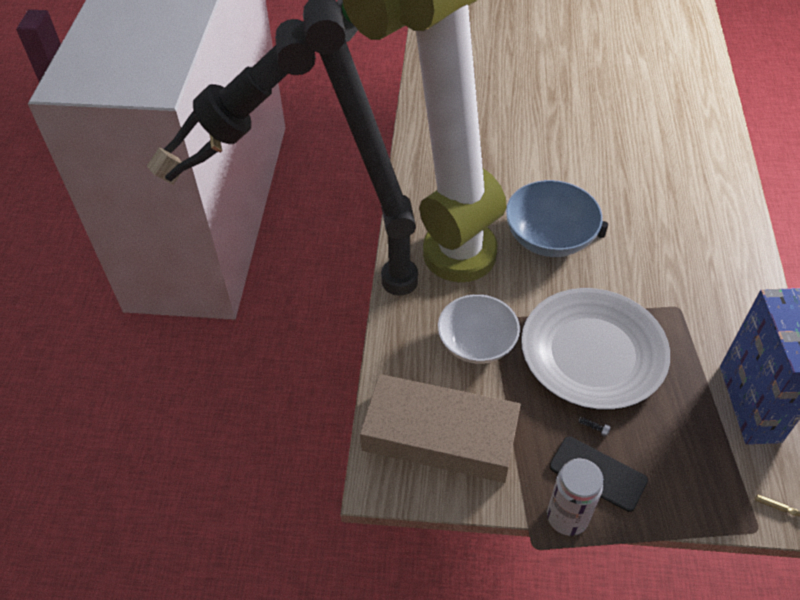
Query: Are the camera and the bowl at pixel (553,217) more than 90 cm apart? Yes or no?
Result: Yes.
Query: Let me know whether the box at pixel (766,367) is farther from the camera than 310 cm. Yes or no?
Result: No.
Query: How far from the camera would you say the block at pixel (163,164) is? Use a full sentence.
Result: The image puts the block at pixel (163,164) at a depth of 123 cm.
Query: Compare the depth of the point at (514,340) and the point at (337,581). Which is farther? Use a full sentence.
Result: When the point at (514,340) and the point at (337,581) are compared by camera distance, the farther is the point at (337,581).
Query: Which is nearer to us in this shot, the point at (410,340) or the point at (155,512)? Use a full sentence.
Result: Of the point at (155,512) and the point at (410,340), the one nearer the lens is the point at (410,340).
